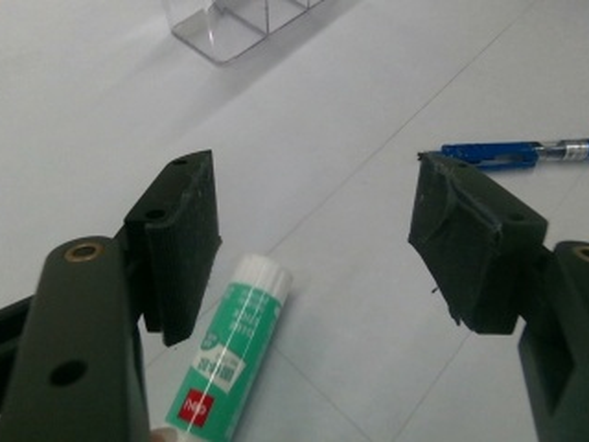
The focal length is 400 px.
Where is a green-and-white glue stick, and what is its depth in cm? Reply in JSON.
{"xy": [234, 354], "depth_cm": 14.9}
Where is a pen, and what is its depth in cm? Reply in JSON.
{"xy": [562, 150], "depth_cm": 21.4}
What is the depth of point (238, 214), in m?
0.206
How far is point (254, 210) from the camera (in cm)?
20.8
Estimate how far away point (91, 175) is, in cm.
22.0
